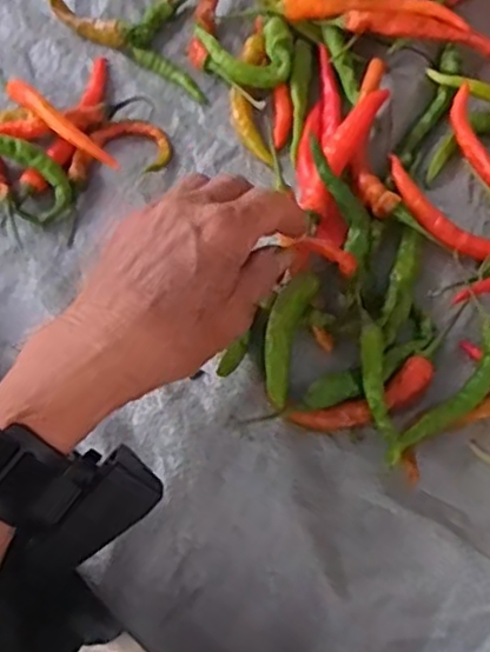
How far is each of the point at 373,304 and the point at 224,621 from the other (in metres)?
0.186

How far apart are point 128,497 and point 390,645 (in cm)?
14.3

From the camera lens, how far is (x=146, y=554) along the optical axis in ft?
1.255

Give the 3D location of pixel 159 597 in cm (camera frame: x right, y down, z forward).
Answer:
(-4.2, 13.6, 38.0)

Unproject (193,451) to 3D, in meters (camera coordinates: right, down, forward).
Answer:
(-0.026, 0.065, 0.394)

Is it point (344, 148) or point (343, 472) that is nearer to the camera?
point (343, 472)

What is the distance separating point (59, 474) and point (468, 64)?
14.49 inches

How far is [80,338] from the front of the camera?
1.042 feet

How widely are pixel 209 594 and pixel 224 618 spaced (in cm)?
1.4

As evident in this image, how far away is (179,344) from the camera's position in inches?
12.84

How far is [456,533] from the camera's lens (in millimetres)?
369

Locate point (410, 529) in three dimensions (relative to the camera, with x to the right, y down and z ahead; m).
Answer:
(0.083, 0.101, 0.373)

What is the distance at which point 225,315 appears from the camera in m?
0.341

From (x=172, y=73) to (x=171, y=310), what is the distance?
245mm

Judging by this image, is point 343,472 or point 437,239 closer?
point 343,472

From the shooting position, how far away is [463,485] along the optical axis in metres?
0.389

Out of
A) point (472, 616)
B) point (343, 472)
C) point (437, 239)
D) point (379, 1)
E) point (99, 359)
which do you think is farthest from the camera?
point (379, 1)

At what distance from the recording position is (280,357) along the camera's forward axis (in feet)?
1.314

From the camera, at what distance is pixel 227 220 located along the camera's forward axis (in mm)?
338

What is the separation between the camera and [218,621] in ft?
1.232

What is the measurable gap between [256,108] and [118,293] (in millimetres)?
203

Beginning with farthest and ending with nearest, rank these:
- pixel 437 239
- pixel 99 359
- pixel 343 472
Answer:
pixel 437 239 > pixel 343 472 > pixel 99 359

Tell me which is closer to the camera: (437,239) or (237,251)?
(237,251)
